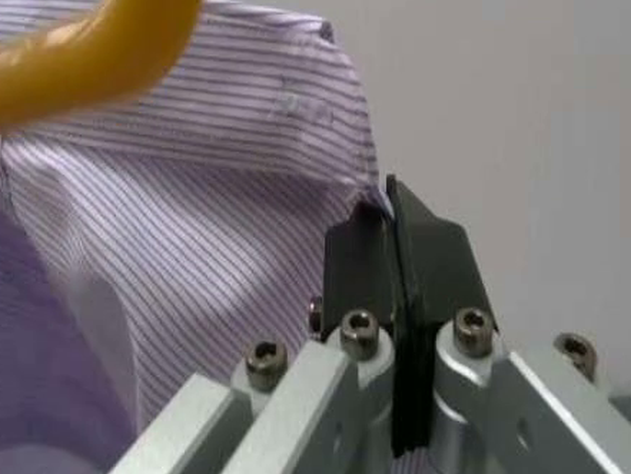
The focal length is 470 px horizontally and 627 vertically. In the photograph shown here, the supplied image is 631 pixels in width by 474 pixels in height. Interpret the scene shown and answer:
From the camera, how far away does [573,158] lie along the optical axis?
43.7 cm

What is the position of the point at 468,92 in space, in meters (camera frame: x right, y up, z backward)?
(0.157, 0.111, -0.464)

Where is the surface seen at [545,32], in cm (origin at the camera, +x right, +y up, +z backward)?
(22.3, 14.8, -43.1)

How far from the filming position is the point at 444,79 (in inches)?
18.52

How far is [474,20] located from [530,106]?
8.5 centimetres

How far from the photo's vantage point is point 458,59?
0.463m

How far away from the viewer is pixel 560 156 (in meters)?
0.441

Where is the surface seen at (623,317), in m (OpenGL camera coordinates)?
(0.300, -0.059, -0.434)

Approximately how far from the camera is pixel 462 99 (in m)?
0.467

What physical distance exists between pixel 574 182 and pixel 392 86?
0.644 feet

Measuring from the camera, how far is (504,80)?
45.0 centimetres

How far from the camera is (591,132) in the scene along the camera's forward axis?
428 millimetres

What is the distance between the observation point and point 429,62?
0.474 metres

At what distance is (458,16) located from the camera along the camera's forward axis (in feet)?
1.502
